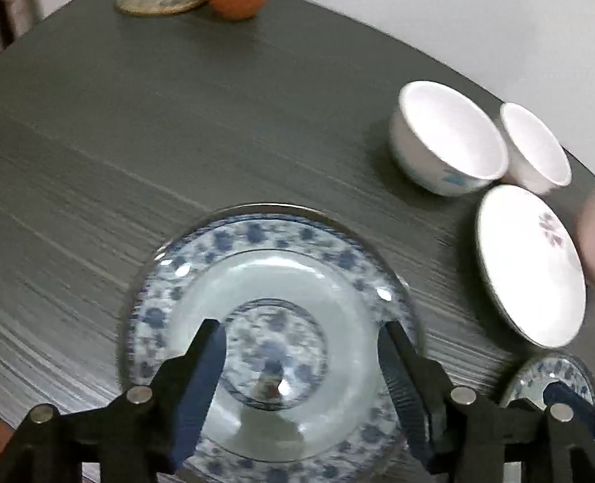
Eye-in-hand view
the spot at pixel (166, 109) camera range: 287 mm.
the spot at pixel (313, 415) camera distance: 208 mm.
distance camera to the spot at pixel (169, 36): 336 mm.
